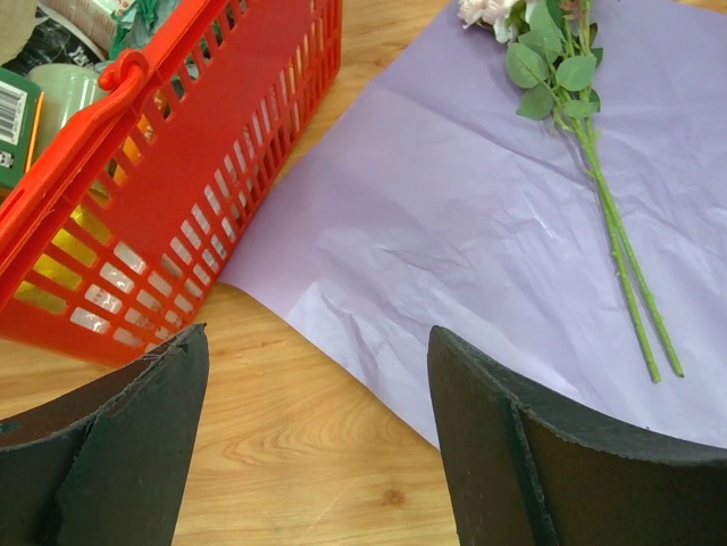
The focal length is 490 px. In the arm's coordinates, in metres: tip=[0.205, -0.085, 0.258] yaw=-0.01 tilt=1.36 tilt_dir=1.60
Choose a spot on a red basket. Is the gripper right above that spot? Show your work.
Red basket: at (83, 275)
Spot straight below the gripper: (368, 450)
Error right in the picture ≈ -0.142 m
Error up in the picture ≈ 0.069 m
Picture right, in the arm's axes = (cos(yaw), sin(yaw)) = (cos(-0.01), sin(-0.01)) = (1.000, -0.010)
Picture up, in the arm's axes = (-sin(yaw), cos(yaw)) = (0.010, 1.000)
Move = error right · picture right + error up · picture up = -0.142 · (1.000, -0.010) + 0.069 · (0.010, 1.000) = (-0.141, 0.070) m
New position = tip + move = (0.205, -0.085) + (-0.141, 0.070) = (0.064, -0.015) m
Distance to move = √((-0.141)² + 0.070²) = 0.157 m
Lined up (within 0.02 m)? 0.157 ≥ 0.02, so no
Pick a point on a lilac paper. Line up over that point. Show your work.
Lilac paper: at (427, 226)
Spot straight below the gripper: (368, 450)
Error right in the picture ≈ 0.059 m
Error up in the picture ≈ 0.189 m
Picture right, in the arm's axes = (cos(yaw), sin(yaw)) = (cos(-0.01), sin(-0.01)) = (1.000, -0.010)
Picture up, in the arm's axes = (-sin(yaw), cos(yaw)) = (0.010, 1.000)
Move = error right · picture right + error up · picture up = 0.059 · (1.000, -0.010) + 0.189 · (0.010, 1.000) = (0.061, 0.188) m
New position = tip + move = (0.205, -0.085) + (0.061, 0.188) = (0.266, 0.103) m
Distance to move = √(0.061² + 0.188²) = 0.198 m
Lined up to begin with (within 0.02 m)? 0.198 ≥ 0.02, so no
